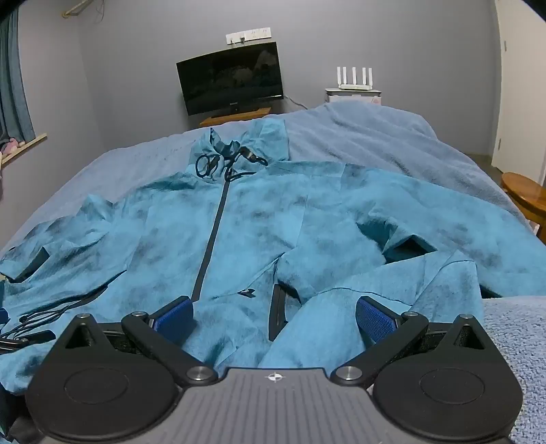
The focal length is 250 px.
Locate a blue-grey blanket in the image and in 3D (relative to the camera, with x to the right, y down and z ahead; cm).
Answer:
(369, 137), at (29.5, -31.1, 70.8)

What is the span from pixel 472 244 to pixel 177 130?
2.389 meters

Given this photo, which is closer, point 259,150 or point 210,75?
point 259,150

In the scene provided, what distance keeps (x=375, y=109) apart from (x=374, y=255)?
741 mm

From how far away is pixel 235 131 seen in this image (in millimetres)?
990

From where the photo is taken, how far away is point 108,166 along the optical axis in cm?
100.0

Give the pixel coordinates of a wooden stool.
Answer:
[526,198]

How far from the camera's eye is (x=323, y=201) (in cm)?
51.7

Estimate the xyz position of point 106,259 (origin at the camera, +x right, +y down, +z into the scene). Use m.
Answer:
(-0.345, 0.046, 0.443)

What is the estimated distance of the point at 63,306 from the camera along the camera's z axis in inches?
12.10

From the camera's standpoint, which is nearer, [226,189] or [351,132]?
[226,189]

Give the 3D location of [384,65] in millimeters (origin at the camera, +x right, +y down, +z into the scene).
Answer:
(907, -1417, 1592)

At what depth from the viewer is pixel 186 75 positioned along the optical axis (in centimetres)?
165.4

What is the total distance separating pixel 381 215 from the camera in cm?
36.4

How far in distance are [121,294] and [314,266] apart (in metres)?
0.318

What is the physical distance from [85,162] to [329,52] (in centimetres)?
246.0

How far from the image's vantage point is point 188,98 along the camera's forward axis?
1.789 m

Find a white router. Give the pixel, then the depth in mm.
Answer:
(354, 84), 1736 mm

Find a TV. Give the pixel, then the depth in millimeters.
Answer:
(232, 80), 1694 millimeters

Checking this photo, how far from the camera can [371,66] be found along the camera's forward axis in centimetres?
162.5
